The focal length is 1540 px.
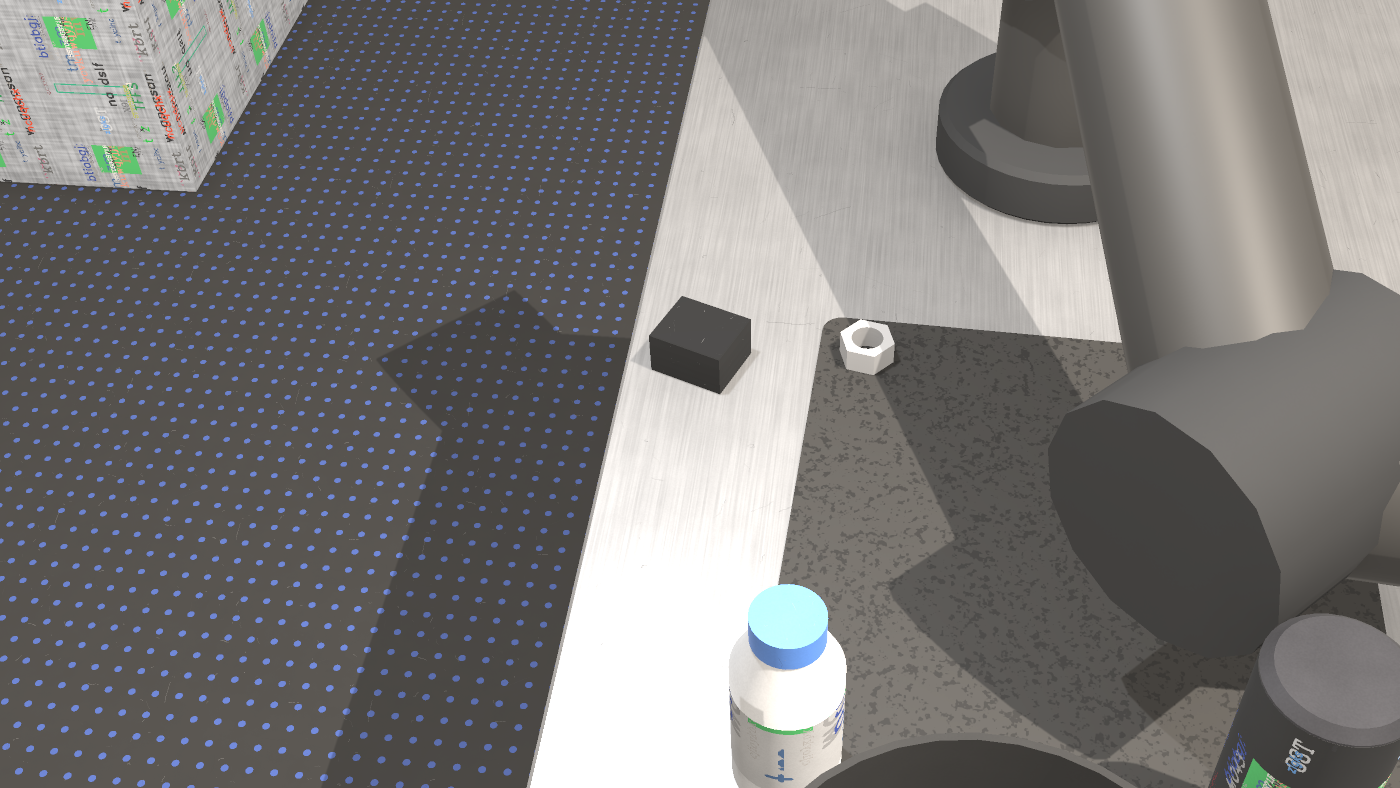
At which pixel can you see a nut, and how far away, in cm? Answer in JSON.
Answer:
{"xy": [867, 338], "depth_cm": 82.1}

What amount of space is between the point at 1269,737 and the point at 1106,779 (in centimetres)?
5.6

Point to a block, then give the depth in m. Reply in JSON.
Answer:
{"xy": [700, 344], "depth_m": 0.794}

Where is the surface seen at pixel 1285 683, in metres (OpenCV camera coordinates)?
(0.194, 0.096, 0.508)

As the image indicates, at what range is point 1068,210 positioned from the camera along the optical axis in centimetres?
88.2

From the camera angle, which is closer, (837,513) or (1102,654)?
(1102,654)

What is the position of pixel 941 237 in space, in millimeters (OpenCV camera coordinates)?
(140, -91, 889)

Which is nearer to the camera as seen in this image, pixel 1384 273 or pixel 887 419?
pixel 887 419

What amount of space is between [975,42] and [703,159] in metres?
0.22

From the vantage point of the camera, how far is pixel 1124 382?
1.895ft

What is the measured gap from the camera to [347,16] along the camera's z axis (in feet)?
8.34

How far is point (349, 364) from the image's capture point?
76.60 inches

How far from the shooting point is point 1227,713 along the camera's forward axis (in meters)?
0.66

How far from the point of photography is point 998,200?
2.933ft

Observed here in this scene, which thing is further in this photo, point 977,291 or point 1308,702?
point 977,291

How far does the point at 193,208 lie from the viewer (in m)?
2.19

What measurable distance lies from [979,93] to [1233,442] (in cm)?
44.4

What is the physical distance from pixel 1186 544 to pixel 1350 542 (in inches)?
2.22

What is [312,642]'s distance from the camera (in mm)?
1641
